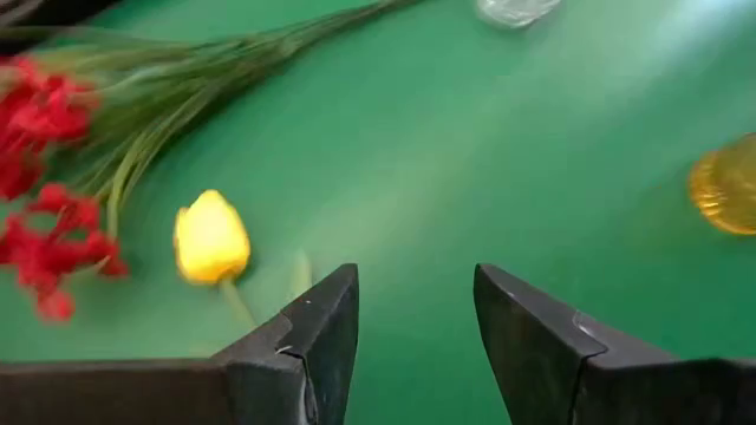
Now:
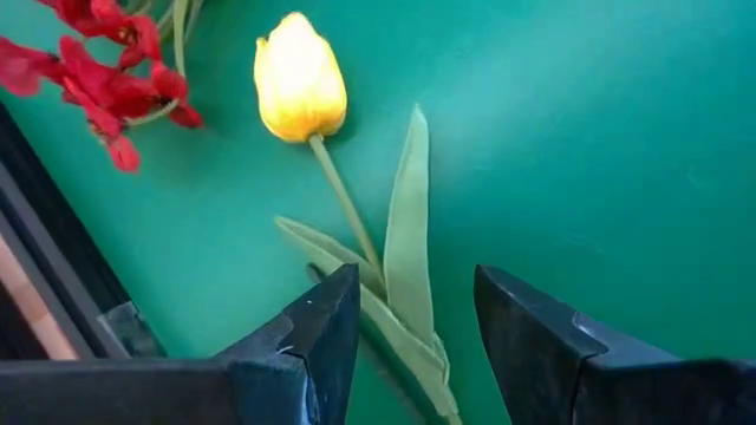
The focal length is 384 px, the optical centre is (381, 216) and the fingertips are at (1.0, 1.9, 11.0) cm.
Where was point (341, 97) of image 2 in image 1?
[246, 246]
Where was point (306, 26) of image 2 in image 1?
[220, 198]
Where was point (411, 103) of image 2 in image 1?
[297, 248]
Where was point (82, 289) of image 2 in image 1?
out of view
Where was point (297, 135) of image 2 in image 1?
[211, 276]
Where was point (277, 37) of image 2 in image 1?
[196, 205]
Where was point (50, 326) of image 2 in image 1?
out of view
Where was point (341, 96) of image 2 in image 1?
[246, 245]
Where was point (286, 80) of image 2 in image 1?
[204, 234]
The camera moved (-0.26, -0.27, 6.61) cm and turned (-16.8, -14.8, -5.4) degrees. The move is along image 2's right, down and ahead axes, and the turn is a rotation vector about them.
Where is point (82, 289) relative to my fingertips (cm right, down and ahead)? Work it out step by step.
Match in image 1: out of view, so can't triangulate
Depth ~ 15.9 cm
Right of the camera ~ -12.6 cm
Down from the camera ~ 3.1 cm
Offset = (right, down, depth) - fingertips = (-12.6, 3.1, 15.9) - (1.0, 1.9, 11.0) = (-13.6, 1.2, 4.9) cm
Between the fingers? no
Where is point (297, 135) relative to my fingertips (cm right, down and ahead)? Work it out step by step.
Match in image 1: (211, 276)
Lens distortion: small
Corrected for the turn = (211, 276) rotated by (16.8, 14.8, 5.4) degrees = (320, 151)
Disparity in x = 320 - 297 = 23 px
Pixels from centre = 320 - 381 = -61 px
Depth = (focal length * move right - pixels from centre * move ahead) / disparity = (384 * (-0.26) - (-61) * 6.61) / 23 = (-99.84 - (-403.21)) / 23 = 303.37 / 23 = 13.2 cm
Right of the camera = (x - centre x) * depth / focal length = (297 - 381) * 13.2 / 384 = -2.9 cm
Down from the camera = (y - centre y) * depth / focal length = (135 - 216) * 13.2 / 384 = -2.8 cm
Offset = (right, down, depth) - fingertips = (-2.9, -2.8, 13.2) - (1.0, 1.9, 11.0) = (-3.9, -4.7, 2.2) cm
Between the fingers? no
